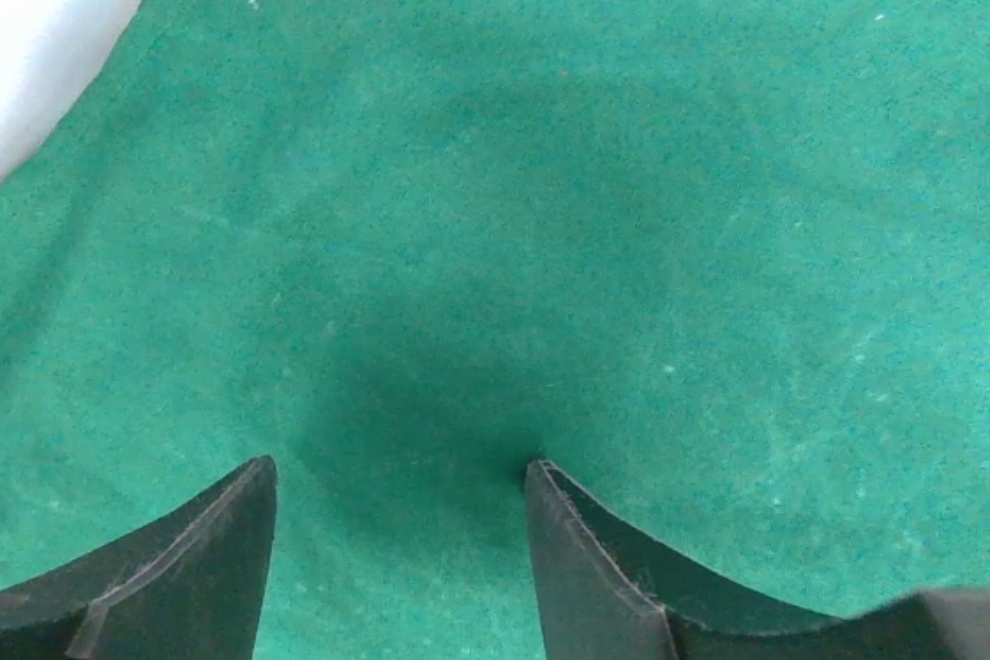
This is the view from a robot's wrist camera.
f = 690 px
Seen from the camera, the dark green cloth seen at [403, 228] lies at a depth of 15 cm.
